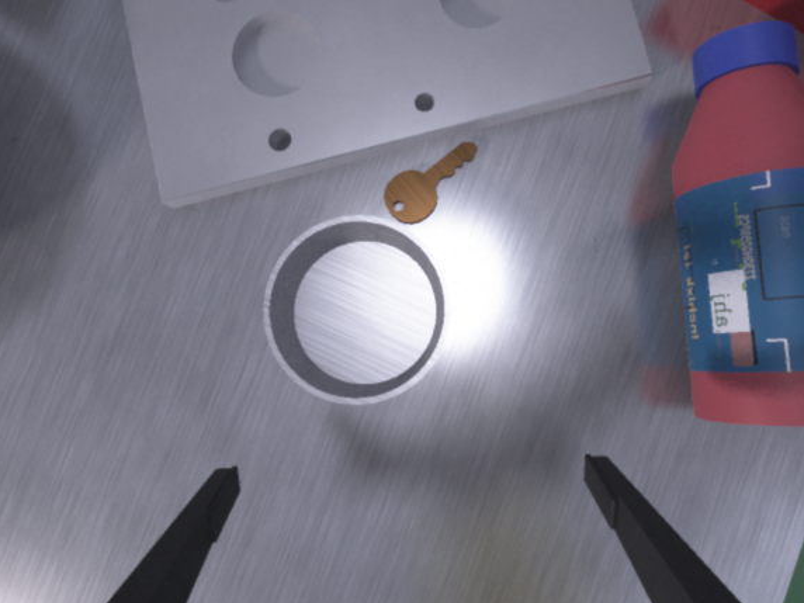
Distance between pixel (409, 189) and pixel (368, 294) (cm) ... 4.3 cm
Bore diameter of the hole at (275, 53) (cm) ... 3.4 cm
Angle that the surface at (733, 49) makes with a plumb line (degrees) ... 53 degrees
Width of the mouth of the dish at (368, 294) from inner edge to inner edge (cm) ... 6.0 cm
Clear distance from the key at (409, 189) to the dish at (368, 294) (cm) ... 0.9 cm
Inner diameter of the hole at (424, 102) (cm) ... 0.7 cm
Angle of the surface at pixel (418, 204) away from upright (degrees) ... 90 degrees
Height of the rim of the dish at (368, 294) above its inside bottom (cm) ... 1.7 cm
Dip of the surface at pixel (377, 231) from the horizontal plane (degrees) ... 78 degrees
